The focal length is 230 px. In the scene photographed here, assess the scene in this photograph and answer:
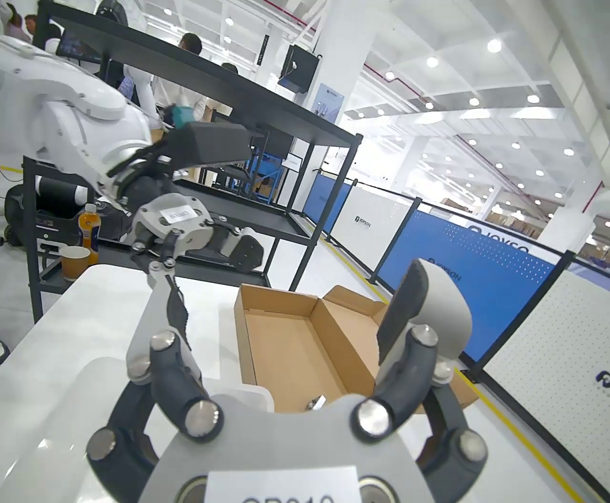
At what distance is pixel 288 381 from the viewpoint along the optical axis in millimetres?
385

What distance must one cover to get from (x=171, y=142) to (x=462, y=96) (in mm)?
5216

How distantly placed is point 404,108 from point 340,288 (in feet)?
17.042

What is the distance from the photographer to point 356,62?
2448 millimetres

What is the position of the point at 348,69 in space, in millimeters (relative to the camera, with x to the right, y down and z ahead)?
(557, -2005, 2464)

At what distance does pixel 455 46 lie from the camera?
9.508ft

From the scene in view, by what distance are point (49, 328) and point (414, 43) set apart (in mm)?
4798

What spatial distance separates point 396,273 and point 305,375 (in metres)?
2.057

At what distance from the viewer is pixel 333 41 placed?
2.309 m

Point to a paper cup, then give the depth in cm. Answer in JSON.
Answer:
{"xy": [74, 262], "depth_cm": 68.2}

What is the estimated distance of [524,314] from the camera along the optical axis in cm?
138.4

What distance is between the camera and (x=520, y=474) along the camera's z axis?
97.1cm

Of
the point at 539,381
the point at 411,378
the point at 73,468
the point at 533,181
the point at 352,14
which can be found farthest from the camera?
the point at 533,181

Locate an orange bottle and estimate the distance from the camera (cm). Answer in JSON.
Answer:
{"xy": [89, 230], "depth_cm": 75.0}

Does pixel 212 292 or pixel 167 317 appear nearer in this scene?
pixel 167 317

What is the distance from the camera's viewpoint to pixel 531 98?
2933 millimetres

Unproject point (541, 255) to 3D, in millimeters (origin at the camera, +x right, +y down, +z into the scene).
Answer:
(1553, 46, 1350)

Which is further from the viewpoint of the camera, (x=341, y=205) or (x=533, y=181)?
(x=533, y=181)

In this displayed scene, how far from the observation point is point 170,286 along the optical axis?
0.101 m
